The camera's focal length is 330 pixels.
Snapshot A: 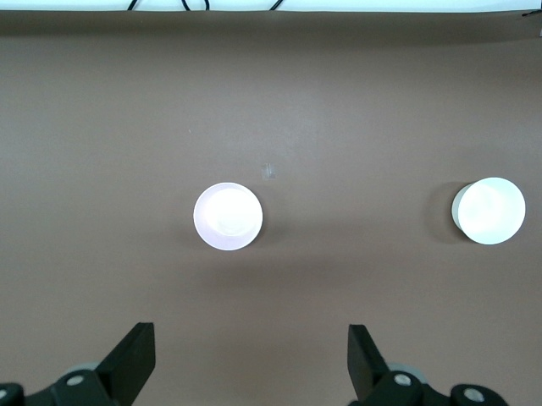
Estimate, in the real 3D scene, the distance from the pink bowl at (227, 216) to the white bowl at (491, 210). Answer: Approx. 48.4 cm
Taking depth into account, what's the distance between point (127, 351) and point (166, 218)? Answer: Approx. 51.0 cm
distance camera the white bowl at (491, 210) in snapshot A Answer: Approx. 59.7 cm
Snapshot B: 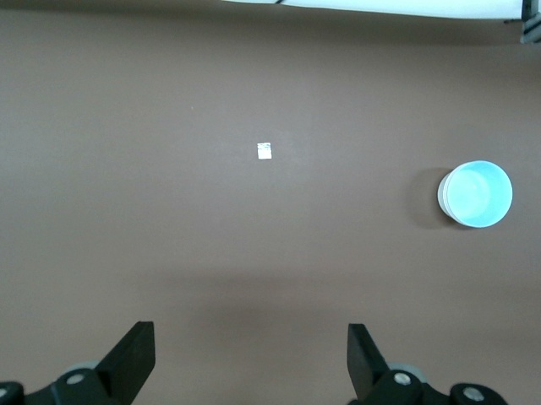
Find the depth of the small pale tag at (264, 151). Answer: Approx. 62.7 cm
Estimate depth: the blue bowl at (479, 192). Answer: Approx. 62.1 cm
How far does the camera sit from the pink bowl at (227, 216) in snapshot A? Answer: Approx. 60.7 cm
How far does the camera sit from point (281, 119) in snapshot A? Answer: Approx. 59.3 cm
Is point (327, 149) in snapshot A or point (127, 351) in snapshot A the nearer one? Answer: Point (127, 351) in snapshot A
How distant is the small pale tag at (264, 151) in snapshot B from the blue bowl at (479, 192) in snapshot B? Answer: Approx. 41.9 cm
